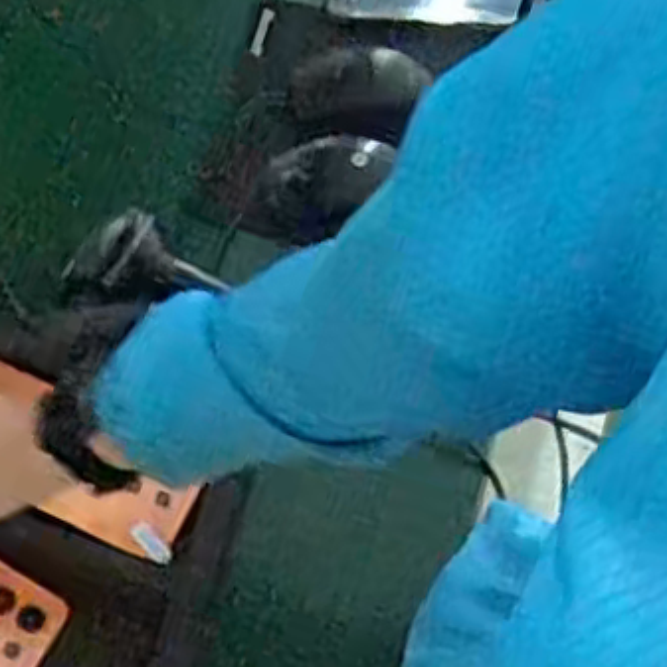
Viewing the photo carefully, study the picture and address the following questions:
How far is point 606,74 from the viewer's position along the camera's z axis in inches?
14.22

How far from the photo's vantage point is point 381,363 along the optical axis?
467 millimetres

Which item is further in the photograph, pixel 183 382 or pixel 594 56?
pixel 183 382

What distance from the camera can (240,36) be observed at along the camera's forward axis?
89.8 cm

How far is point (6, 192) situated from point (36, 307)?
7.9 centimetres

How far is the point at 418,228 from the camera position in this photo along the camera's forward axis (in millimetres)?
442

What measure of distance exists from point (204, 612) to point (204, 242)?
0.273 m

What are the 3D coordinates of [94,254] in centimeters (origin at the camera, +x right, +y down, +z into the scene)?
(-15.4, -5.1, 74.4)

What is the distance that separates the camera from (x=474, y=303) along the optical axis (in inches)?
17.38

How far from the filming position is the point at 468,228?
16.84 inches

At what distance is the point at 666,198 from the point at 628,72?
1.92 inches

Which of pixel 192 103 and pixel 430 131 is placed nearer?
pixel 430 131

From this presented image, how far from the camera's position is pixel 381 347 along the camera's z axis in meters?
0.465

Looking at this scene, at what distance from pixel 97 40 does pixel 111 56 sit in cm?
1.6

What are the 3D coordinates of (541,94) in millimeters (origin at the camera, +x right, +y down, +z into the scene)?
(66, -76, 380)

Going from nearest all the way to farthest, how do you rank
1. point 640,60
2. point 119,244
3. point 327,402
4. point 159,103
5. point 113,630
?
point 640,60 → point 327,402 → point 113,630 → point 119,244 → point 159,103

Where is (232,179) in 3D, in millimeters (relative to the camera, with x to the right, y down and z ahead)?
(-75, -114, 865)

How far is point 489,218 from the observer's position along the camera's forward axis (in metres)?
0.422

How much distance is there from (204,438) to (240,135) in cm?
39.1

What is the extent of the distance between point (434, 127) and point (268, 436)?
0.161m

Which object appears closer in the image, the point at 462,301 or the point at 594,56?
the point at 594,56

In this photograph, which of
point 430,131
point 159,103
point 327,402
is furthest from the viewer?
point 159,103

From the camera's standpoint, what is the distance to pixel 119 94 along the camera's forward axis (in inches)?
33.46
